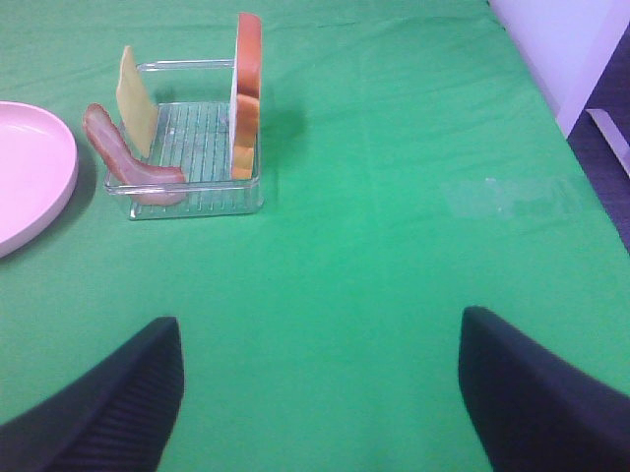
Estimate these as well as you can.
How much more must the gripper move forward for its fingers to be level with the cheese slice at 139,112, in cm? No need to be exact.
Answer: about 41cm
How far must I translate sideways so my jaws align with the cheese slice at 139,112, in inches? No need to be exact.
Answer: 7in left
